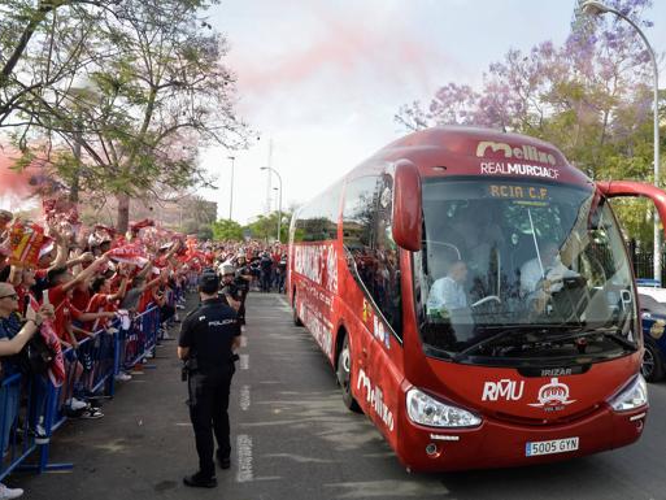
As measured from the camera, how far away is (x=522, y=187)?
186 inches

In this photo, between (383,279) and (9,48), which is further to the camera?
(9,48)

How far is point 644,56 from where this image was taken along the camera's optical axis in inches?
704

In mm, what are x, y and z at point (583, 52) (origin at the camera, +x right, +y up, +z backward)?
(8995, 7095, -18540)

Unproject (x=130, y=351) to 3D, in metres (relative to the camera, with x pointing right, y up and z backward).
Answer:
(-3.31, -1.65, -8.09)

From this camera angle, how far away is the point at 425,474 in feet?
15.4

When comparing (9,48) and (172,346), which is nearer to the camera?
(9,48)

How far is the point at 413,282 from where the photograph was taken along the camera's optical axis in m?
4.31

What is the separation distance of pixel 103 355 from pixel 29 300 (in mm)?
2057

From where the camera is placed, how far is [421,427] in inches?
156

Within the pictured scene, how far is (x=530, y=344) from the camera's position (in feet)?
13.4

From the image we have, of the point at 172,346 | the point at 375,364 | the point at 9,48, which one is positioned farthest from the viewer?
the point at 172,346

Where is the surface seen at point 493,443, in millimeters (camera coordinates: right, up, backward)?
(1252, -1508, -3987)

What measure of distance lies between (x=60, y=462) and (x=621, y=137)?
64.6ft

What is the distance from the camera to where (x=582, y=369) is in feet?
13.7

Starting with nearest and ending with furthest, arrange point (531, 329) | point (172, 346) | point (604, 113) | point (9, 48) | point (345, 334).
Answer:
point (531, 329), point (345, 334), point (9, 48), point (172, 346), point (604, 113)

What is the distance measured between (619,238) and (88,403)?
6.21 metres

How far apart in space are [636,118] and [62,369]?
19470mm

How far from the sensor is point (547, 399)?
407cm

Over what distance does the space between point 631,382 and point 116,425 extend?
5.33m

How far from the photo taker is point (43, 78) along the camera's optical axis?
9.05 meters

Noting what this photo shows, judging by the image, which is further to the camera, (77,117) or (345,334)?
(77,117)

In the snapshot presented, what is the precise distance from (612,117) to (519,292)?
17.1 meters
